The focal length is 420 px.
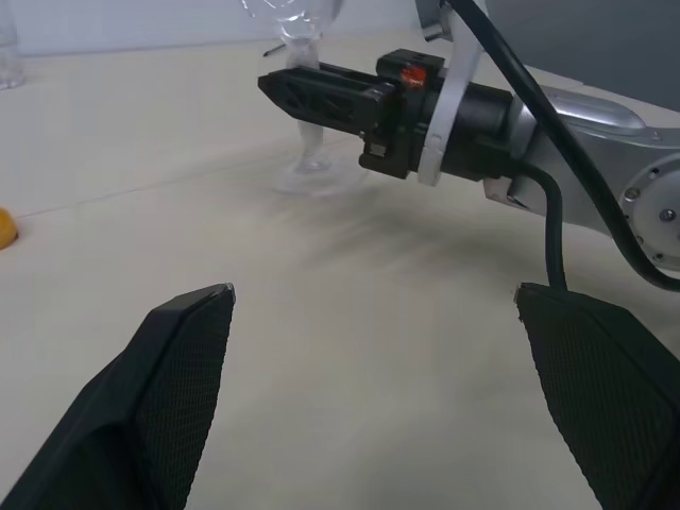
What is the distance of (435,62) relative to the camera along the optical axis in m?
0.219

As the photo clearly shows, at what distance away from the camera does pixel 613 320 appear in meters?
0.073

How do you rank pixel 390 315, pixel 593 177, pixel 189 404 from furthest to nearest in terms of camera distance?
pixel 390 315
pixel 593 177
pixel 189 404

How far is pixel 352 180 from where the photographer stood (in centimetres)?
35.5

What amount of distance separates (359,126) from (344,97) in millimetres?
17

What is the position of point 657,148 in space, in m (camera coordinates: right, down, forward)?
(0.136, -0.048, 0.182)

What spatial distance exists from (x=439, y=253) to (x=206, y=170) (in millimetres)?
204

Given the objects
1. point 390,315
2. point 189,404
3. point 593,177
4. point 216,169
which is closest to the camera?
point 189,404

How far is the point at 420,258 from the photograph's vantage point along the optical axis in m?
0.280

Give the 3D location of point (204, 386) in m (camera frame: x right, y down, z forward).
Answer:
(-0.027, 0.025, 0.081)

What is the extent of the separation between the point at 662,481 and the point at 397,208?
0.277 meters

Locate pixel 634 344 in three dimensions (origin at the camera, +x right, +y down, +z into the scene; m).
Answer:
(0.047, 0.014, 0.067)

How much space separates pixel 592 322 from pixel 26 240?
32.0 centimetres

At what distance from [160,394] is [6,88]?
1.887ft

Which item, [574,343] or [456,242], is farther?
[456,242]

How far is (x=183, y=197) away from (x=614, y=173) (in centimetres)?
27.9

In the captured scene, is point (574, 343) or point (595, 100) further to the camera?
point (595, 100)

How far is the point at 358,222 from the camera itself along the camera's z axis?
308 millimetres

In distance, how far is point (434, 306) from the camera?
24.4 cm

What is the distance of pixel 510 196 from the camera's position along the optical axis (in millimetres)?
223

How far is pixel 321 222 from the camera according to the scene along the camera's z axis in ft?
1.001

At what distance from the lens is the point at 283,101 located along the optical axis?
0.233m

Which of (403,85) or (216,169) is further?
(216,169)
